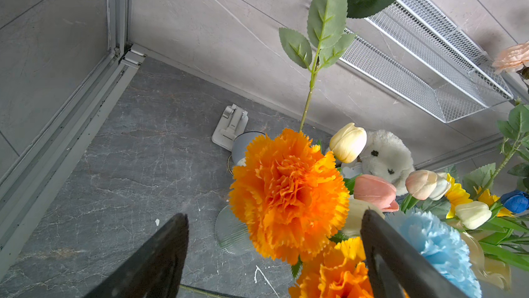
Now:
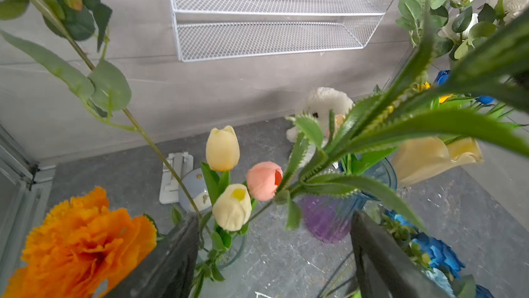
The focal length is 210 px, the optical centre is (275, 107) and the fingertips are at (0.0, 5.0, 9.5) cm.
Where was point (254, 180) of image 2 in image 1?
[371, 188]
